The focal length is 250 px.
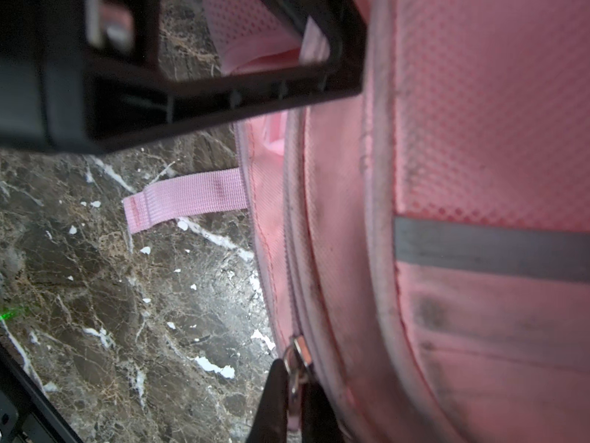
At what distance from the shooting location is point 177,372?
0.181 metres

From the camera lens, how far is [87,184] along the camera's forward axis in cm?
19.2

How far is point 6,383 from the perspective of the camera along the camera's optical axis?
0.210 meters

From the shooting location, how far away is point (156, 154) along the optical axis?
0.585ft

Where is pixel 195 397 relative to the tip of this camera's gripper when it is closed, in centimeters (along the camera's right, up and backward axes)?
(-7.1, -6.8, -8.6)

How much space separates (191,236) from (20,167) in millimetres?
169

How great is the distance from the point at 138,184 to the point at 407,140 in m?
0.190

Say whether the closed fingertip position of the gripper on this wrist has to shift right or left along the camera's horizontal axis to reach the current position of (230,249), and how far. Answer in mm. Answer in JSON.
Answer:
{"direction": "left", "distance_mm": 42}

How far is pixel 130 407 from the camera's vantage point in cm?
19.1

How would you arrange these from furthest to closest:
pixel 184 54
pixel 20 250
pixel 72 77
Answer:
pixel 20 250, pixel 184 54, pixel 72 77

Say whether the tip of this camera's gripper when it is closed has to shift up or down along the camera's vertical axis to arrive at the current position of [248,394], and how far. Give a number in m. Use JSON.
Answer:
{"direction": "down", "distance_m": 0.060}

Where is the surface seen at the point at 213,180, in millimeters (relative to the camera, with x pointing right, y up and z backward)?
(-56, 26, -169)

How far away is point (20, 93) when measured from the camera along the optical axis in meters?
0.035

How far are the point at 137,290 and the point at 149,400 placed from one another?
0.081 m

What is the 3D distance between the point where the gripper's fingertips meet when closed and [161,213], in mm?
140

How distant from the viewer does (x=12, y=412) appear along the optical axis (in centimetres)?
20.5

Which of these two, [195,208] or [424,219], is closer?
[424,219]

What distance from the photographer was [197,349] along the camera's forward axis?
0.580 ft

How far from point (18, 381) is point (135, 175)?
213 millimetres

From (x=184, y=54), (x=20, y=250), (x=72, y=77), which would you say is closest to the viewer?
(x=72, y=77)

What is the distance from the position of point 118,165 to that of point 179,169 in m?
0.053

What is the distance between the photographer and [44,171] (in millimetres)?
200

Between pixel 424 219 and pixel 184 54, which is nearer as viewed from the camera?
pixel 424 219

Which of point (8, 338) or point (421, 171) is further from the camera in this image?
point (8, 338)

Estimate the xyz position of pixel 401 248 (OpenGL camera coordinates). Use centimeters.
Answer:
(2.5, -0.6, -5.9)

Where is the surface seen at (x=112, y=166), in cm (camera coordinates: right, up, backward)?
(-13.8, 3.9, -18.7)

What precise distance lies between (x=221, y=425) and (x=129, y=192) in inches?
6.84
